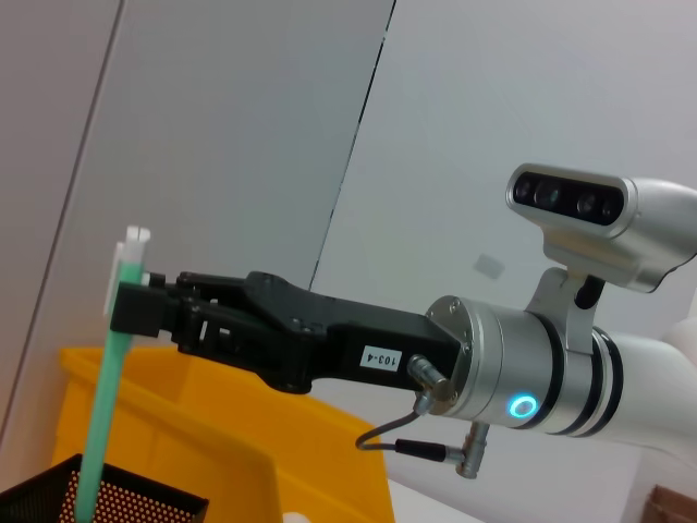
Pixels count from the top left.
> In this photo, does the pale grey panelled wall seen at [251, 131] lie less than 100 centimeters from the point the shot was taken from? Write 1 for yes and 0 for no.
1
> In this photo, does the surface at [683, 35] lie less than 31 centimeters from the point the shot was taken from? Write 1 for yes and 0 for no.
0
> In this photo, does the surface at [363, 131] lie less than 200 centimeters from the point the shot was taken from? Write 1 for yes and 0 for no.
1
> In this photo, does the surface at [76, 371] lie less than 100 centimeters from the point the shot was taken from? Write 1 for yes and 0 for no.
1
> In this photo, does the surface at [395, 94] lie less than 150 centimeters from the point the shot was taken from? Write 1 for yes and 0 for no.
1
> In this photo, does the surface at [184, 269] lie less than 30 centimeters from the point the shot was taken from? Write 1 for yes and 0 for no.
0
